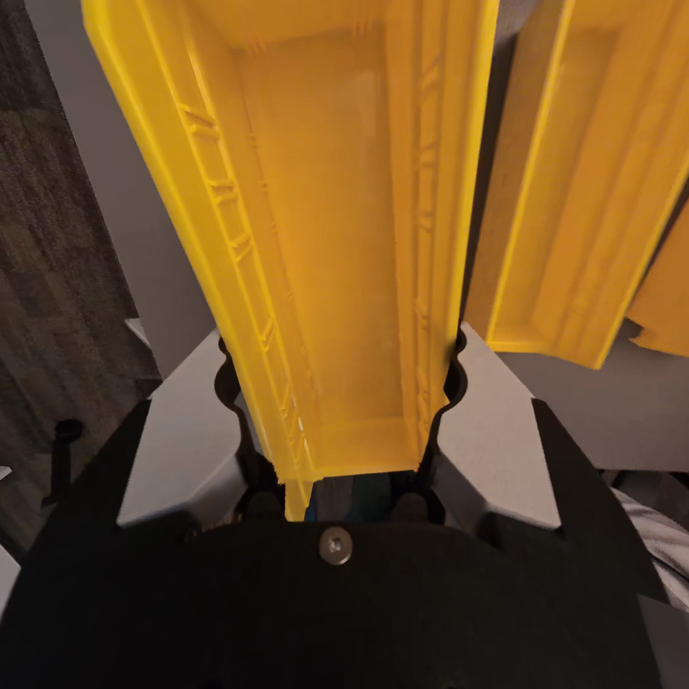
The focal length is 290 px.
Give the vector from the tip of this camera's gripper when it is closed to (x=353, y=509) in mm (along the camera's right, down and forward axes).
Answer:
(22, 412, 543)

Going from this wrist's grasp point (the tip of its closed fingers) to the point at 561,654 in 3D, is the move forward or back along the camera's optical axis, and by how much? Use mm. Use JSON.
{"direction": "back", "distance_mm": 114}

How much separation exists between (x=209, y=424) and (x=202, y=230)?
72 millimetres

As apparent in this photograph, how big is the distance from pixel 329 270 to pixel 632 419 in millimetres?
485

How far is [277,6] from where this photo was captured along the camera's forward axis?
0.124 m

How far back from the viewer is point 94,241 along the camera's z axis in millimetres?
1088

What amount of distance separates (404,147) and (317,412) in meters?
0.199

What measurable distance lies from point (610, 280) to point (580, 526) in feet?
0.913

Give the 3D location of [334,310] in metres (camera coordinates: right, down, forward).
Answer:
(-0.008, -0.026, 0.219)

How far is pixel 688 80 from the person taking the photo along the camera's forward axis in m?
0.191

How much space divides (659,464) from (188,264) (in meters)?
0.724

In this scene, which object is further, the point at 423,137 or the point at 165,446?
the point at 423,137

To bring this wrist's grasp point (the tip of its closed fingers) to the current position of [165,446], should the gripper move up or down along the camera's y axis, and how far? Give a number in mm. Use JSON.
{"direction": "down", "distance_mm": 40}

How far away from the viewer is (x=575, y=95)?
260mm

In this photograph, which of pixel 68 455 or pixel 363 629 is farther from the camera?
pixel 68 455

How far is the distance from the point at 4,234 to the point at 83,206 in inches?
14.81

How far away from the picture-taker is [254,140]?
16.1 cm

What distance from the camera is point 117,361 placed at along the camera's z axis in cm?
131.8

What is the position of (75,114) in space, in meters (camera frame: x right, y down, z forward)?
(-0.273, -0.233, 0.293)

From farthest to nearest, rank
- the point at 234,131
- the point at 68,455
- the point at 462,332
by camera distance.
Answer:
the point at 68,455 → the point at 234,131 → the point at 462,332

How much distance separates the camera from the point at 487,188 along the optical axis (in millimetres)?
295

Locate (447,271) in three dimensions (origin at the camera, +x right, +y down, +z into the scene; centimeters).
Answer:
(4.1, -2.9, 11.5)

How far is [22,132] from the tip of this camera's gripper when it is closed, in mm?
1481

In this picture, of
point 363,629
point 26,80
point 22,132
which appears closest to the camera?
point 363,629

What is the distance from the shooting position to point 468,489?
6.3cm

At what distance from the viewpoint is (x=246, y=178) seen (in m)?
0.147

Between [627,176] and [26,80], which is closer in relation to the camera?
[627,176]
